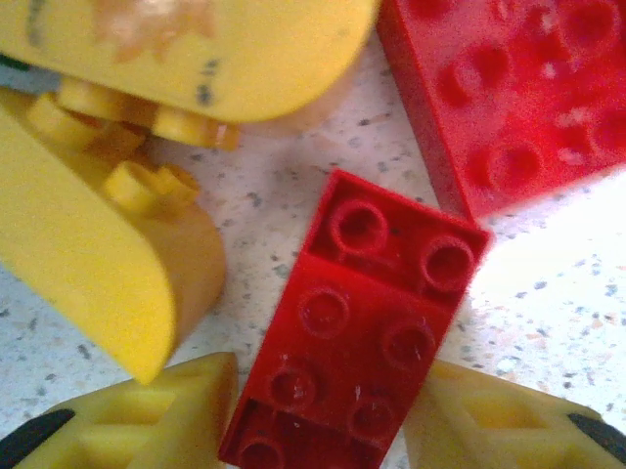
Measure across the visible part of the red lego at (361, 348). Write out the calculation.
Actual span ≈ 2.9 cm
Edge pixels: (275, 313), (425, 374)
Apparent span = √((425 − 275)² + (374 − 313)²) = 162 px
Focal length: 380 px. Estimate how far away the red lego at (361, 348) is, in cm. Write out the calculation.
Depth = focal length × actual span ÷ apparent span = 380 × 2.9 ÷ 162 = 6.8 cm
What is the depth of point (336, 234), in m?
0.064
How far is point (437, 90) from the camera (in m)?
0.064
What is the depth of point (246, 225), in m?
0.088
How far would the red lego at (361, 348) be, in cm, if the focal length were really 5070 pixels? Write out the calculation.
Depth = focal length × actual span ÷ apparent span = 5070 × 2.9 ÷ 162 = 90.8 cm
